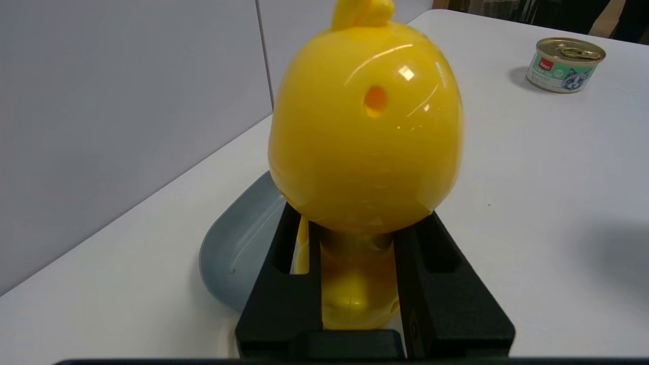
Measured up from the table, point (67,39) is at 13 centimeters.
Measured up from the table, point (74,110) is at 9 centimeters.
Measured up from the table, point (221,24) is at 11 centimeters.
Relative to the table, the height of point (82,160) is 6 centimeters.
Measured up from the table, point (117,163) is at 4 centimeters.
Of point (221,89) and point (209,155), point (221,89) is higher.
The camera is 20 centimeters above the table.
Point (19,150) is 8 centimeters above the table.
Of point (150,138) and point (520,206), point (150,138) is higher.
